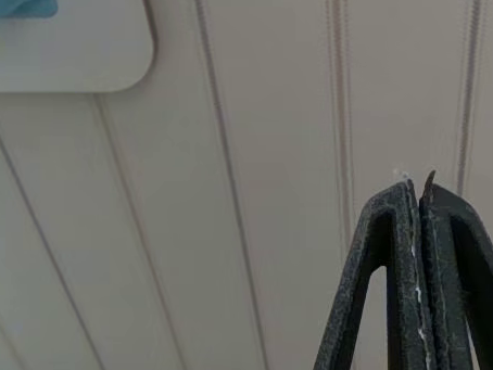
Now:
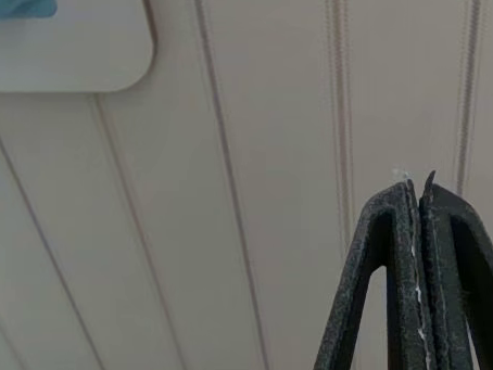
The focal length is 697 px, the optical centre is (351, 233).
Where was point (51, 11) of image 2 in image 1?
[52, 11]
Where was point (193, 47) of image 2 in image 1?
[194, 47]
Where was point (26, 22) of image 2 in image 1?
[27, 22]
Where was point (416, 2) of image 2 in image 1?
[417, 3]
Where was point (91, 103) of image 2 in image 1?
[92, 103]
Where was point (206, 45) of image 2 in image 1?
[207, 45]
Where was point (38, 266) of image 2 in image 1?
[38, 266]
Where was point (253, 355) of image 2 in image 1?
[253, 355]
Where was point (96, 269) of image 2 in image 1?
[96, 269]
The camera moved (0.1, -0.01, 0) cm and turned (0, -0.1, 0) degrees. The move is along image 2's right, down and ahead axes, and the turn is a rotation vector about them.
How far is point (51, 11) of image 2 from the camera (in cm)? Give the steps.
Match in image 1: (52, 11)
Lens distortion: small
Corrected for the turn = (52, 11) rotated by (0, 0.1, 0) degrees = (53, 11)
Parallax in x = 53 - 51 = 2 px, too small to triangulate
Estimated depth ≈ 58.5 cm
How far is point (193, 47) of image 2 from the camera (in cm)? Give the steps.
Match in image 1: (194, 47)
Lens distortion: small
Corrected for the turn = (194, 47) rotated by (0, 0.1, 0) degrees = (195, 47)
Parallax in x = 195 - 193 = 2 px, too small to triangulate
Estimated depth ≈ 62.3 cm
